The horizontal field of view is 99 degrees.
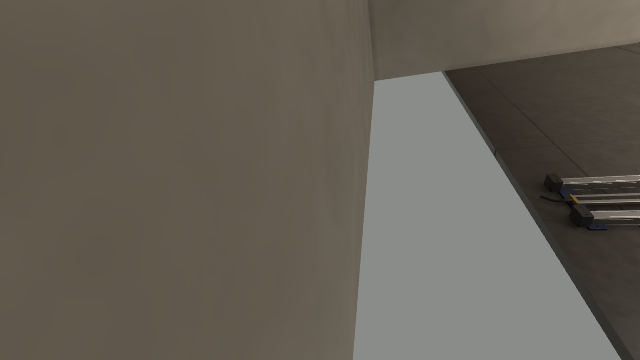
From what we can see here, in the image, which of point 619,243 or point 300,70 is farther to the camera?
point 619,243

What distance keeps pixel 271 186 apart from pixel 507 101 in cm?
239.6

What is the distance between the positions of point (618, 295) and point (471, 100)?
1.75 meters

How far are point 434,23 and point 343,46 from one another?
91.21 inches

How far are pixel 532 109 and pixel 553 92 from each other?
13.99 inches

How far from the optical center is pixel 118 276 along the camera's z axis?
159 mm

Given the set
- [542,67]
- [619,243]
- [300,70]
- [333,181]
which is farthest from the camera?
[542,67]

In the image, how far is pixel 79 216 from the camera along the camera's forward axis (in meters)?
0.14

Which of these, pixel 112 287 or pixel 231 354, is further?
pixel 231 354

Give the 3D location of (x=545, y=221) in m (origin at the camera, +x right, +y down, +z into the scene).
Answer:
(0.944, 0.174, 1.150)

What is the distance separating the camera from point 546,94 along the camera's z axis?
208.7 cm

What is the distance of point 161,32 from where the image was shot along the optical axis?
7.82 inches

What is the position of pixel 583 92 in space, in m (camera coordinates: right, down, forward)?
(1.917, -0.636, 1.998)

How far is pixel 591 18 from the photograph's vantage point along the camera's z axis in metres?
2.54

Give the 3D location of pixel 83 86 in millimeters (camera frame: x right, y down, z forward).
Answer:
(-126, -50, 146)

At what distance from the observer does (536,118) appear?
1.83 meters

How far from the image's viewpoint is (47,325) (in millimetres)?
126

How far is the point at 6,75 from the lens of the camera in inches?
4.59

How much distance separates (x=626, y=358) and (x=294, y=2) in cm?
123.9

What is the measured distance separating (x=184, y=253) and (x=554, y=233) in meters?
1.37

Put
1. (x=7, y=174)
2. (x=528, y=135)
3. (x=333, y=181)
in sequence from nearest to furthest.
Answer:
(x=7, y=174) < (x=333, y=181) < (x=528, y=135)

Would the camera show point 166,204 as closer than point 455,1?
Yes

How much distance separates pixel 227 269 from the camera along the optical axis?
260mm
